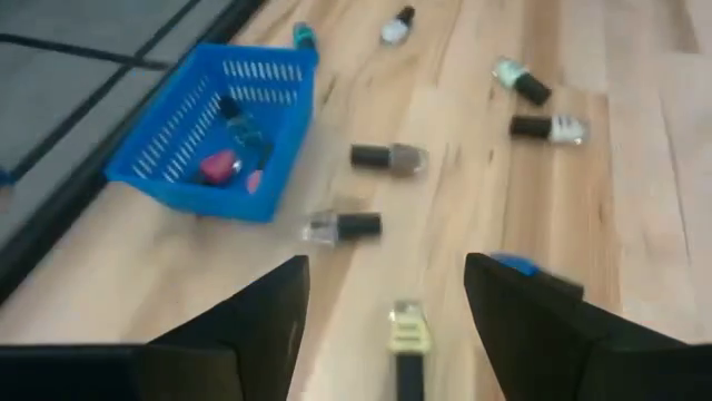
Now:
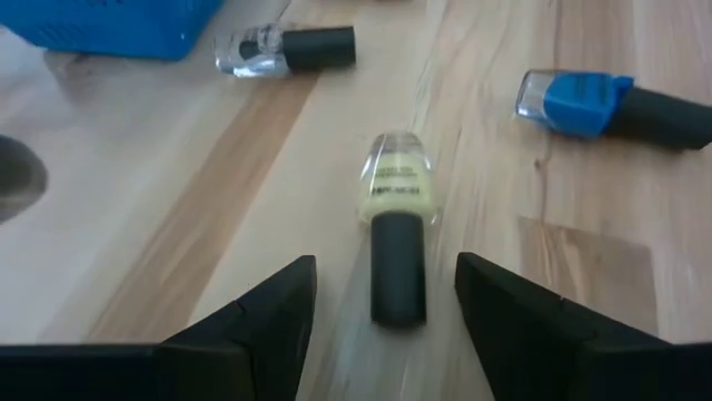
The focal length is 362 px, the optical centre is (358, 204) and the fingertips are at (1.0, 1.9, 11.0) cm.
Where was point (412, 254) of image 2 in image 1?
[417, 383]
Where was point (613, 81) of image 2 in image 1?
[530, 267]
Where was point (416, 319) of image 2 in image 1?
out of view
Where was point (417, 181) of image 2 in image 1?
[419, 333]
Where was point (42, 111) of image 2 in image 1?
[183, 263]
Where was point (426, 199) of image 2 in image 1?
[423, 344]
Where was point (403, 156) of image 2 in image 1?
[413, 314]
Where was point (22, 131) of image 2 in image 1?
[174, 278]
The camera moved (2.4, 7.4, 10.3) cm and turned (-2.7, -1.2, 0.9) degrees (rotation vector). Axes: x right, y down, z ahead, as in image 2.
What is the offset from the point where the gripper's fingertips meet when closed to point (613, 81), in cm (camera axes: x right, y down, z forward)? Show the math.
In image 1: (530, 267)
Lens distortion: small
With the camera's turn undone = (530, 267) rotated by (2.7, 1.2, -0.9) degrees = (539, 247)
Disparity in y = 247 - 81 = 166 px
Pixels from centre = 247 - 204 = 43 px
Depth = (focal length * move down - pixels from centre * move ahead) / disparity = (362 * 7.4 - 43 * 10.3) / 166 = (2678.8 - 442.9) / 166 = 2235.9 / 166 = 13.5 cm
Right of the camera: about 9.7 cm
Down from the camera: about -4.6 cm
Offset = (right, down, depth) - fingertips = (9.7, -4.6, 13.5) - (1.0, 1.9, 11.0) = (8.7, -6.5, 2.5) cm
Between the fingers? no
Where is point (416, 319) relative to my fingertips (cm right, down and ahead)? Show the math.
In image 1: out of view, so can't triangulate
Depth by eye: about 10.1 cm
Right of the camera = (x - centre x) * depth / focal length = (416 - 358) * 10.1 / 362 = 1.6 cm
Down from the camera = (y - centre y) * depth / focal length = (319 - 204) * 10.1 / 362 = 3.2 cm
Offset = (right, down, depth) - fingertips = (1.6, 3.2, 10.1) - (1.0, 1.9, 11.0) = (0.6, 1.3, -0.9) cm
Between the fingers? yes
